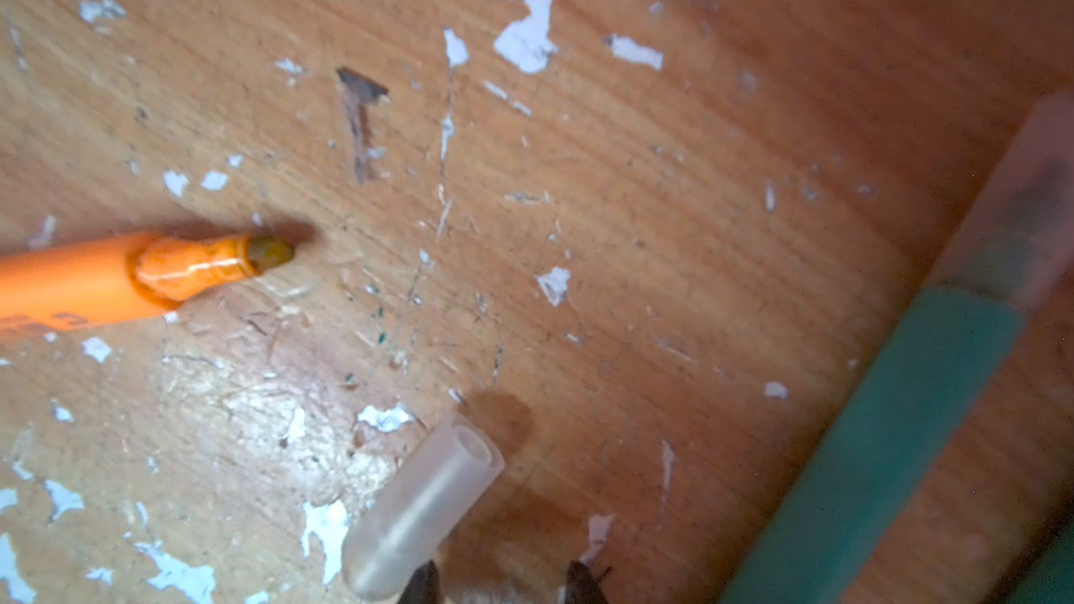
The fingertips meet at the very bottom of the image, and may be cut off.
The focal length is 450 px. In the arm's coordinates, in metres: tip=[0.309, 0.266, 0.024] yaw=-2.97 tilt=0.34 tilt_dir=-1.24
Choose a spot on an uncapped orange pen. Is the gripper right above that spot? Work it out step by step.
Uncapped orange pen: pixel (13, 294)
Spot straight below the gripper: (498, 566)
Error right in the image: about -0.090 m
Error up in the image: about 0.057 m
Image right, in the arm's axes = (cos(yaw), sin(yaw)) = (cos(-2.97), sin(-2.97)) = (-0.985, -0.171)
Image up, in the arm's axes = (-sin(yaw), cos(yaw)) = (0.171, -0.985)
Move = error right * image right + error up * image up = -0.090 * (-0.985, -0.171) + 0.057 * (0.171, -0.985) = (0.098, -0.041) m
New position = tip + move = (0.309, 0.266) + (0.098, -0.041) = (0.407, 0.225) m
Length of the move = sqrt(0.098^2 + (-0.041)^2) = 0.106 m
Lined up (within 0.02 m)? 0.106 >= 0.02, so no
